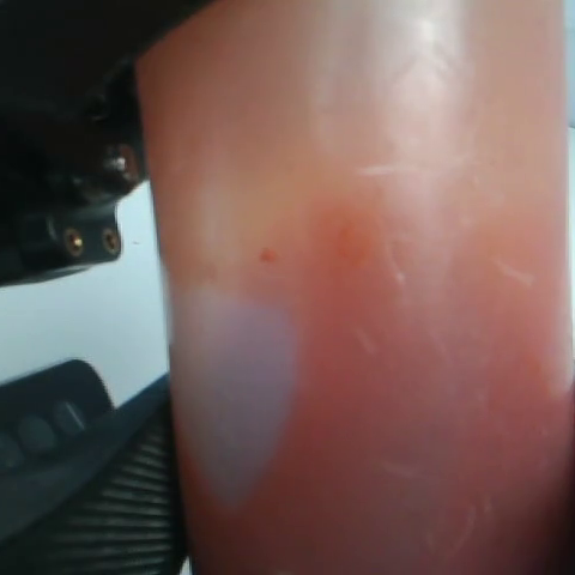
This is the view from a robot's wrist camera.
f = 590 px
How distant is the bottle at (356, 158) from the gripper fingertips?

2.5 in

